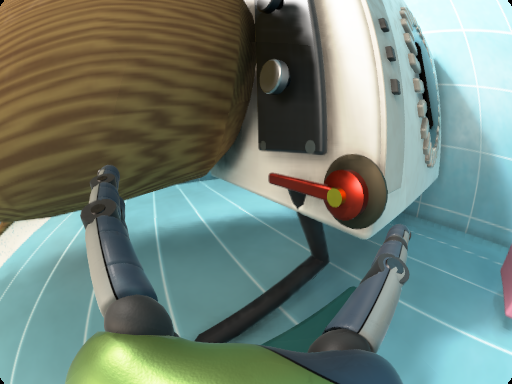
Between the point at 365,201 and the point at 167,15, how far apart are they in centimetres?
34.7

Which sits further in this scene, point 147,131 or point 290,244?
point 290,244

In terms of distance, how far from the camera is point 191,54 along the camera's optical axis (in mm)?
213

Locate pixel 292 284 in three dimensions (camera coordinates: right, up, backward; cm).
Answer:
(6.9, -17.4, -32.6)

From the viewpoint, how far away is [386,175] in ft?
0.577

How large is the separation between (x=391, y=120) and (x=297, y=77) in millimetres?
133

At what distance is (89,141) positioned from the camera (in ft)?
0.629

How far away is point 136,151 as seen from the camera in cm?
25.8

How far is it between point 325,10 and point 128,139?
0.341 m

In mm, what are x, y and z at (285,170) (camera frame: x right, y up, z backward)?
(49, 36, -314)

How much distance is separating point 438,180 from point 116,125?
114.7 centimetres

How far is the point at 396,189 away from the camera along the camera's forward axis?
206 millimetres

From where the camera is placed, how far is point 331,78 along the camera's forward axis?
0.653 ft

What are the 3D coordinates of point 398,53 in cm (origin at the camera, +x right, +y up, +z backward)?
(22.3, 21.7, -18.2)

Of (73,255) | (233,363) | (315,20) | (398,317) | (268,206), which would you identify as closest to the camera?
(233,363)

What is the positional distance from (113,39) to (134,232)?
2.484ft

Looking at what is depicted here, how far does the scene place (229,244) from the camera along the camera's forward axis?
2.089 ft

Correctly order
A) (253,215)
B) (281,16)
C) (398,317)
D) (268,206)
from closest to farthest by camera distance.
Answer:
(281,16), (398,317), (253,215), (268,206)

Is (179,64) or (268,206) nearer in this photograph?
(179,64)

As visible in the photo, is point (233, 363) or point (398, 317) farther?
point (398, 317)

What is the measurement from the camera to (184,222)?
819mm

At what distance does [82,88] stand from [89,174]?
0.144 meters

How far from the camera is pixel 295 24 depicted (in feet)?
0.636
